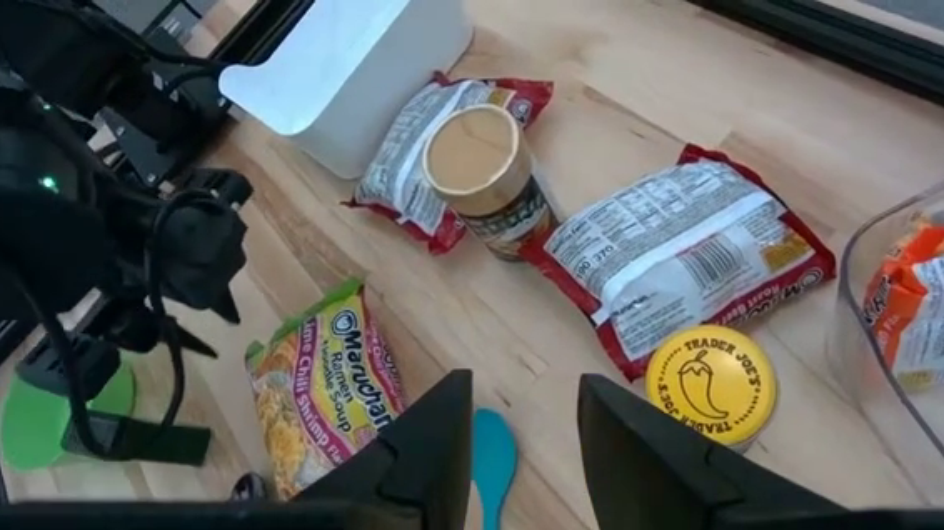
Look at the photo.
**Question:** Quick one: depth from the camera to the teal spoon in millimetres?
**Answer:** 344 millimetres.

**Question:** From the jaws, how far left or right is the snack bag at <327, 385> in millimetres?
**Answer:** 114 millimetres left.

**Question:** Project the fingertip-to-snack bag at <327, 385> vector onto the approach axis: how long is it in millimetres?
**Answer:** 230 millimetres.

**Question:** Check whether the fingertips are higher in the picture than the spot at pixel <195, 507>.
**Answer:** Yes.

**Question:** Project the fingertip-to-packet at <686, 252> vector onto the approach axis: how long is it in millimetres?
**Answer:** 190 millimetres.

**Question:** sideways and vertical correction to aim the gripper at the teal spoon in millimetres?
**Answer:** 1 millimetre left and 146 millimetres down.

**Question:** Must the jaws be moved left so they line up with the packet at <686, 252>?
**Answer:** No.

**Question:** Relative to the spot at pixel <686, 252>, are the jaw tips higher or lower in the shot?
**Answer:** The jaw tips are lower in the shot.

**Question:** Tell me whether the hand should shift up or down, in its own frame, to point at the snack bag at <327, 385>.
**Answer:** Move down.

